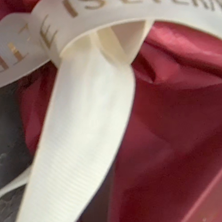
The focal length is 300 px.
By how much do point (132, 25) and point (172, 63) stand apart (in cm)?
4.5

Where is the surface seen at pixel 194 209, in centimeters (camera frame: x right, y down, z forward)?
(2.8, 3.3, 12.5)

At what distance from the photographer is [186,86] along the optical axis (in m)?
0.15

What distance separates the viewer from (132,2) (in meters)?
0.10

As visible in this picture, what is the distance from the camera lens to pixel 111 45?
0.324 feet

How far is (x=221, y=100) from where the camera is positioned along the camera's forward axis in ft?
0.49

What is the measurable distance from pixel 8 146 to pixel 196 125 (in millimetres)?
80

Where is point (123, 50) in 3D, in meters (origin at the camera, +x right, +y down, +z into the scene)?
(0.003, -0.017, 0.103)

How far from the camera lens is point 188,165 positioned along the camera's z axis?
0.445 feet

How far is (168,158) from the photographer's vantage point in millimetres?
138

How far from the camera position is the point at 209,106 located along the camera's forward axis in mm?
149

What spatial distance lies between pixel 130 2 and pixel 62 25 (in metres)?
0.02

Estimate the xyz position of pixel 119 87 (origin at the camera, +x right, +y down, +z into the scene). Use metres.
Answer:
(0.001, -0.006, 0.093)

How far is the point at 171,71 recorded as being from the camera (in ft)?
0.49

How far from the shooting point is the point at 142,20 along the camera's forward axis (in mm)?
105
